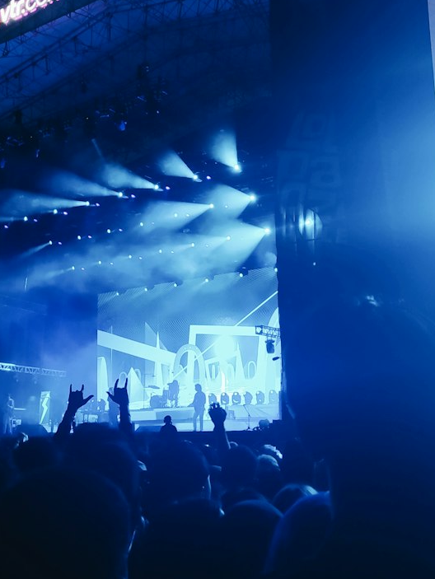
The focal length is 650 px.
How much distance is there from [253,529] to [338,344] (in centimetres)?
131

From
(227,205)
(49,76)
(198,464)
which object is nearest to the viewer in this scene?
(198,464)

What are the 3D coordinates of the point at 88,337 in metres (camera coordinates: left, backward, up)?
(4.62, -23.17, -1.66)

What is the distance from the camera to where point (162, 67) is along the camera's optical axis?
50.8 ft

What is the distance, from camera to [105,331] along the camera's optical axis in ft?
76.3

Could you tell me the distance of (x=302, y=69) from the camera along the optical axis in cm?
753

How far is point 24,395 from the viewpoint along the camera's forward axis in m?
21.2

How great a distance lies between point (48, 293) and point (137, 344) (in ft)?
11.9

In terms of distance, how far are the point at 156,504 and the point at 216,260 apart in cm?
1726

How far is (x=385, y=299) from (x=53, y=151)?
54.0 feet

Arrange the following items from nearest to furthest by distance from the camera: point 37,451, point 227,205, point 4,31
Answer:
point 37,451 → point 4,31 → point 227,205

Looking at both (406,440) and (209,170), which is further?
(209,170)

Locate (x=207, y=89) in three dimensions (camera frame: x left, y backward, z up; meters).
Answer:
(0.26, -16.14, 5.13)

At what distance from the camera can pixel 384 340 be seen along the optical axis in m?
1.58

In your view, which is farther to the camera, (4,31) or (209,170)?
(209,170)

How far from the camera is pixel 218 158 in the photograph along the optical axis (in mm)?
16304

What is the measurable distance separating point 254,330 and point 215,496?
652 inches

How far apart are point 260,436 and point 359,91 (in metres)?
8.20

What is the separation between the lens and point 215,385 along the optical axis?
20.8 meters

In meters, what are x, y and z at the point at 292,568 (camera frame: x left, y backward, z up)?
(-0.14, -1.38, -0.55)

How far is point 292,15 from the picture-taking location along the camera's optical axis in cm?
773

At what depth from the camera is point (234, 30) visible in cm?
1409
